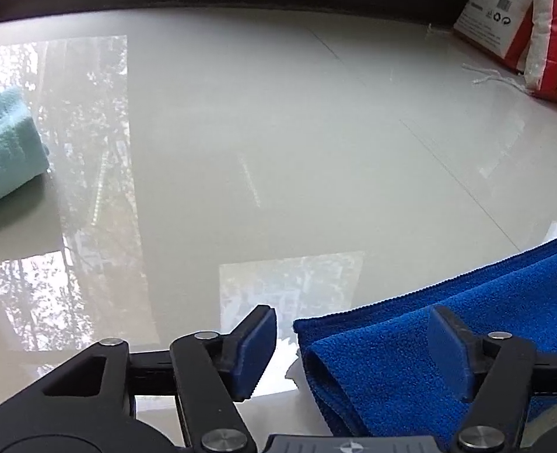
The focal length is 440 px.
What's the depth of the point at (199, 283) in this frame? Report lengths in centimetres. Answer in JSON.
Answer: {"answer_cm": 23.9}
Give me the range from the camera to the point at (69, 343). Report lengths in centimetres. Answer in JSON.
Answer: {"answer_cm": 19.6}
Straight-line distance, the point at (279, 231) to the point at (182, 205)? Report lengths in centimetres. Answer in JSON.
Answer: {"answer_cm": 6.8}
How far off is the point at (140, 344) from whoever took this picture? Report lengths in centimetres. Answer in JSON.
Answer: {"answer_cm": 20.3}
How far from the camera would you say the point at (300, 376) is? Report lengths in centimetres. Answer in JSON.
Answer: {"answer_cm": 19.8}
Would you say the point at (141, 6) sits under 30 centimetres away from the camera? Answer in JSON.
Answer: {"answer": false}
